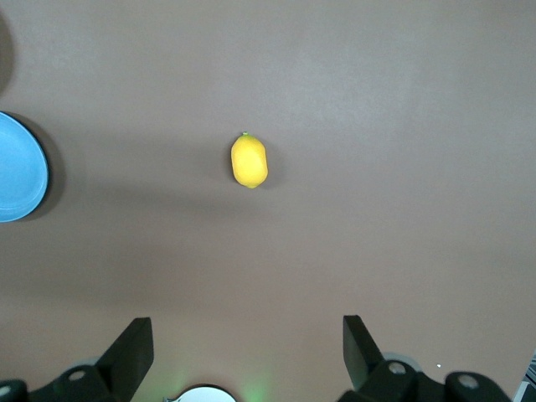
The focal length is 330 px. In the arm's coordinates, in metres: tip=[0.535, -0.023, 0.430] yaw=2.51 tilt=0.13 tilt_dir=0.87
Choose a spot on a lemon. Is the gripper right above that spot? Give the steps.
Lemon: at (248, 152)
Going straight down, the gripper lands at: (262, 182)
Error right in the image ≈ -0.022 m
Error up in the image ≈ 0.050 m
Image right, in the arm's axes = (cos(yaw), sin(yaw)) = (cos(2.51), sin(2.51)) = (-0.807, 0.590)
Image up, in the arm's axes = (-sin(yaw), cos(yaw)) = (-0.590, -0.807)
Move = error right × image right + error up × image up = -0.022 × (-0.807, 0.590) + 0.050 × (-0.590, -0.807) = (-0.012, -0.053) m
Goal = tip + move = (0.535, -0.023) + (-0.012, -0.053) = (0.523, -0.076) m
Length of the move = √((-0.012)² + (-0.053)²) = 0.054 m
Lined up (within 0.02 m)? 0.054 ≥ 0.02, so no
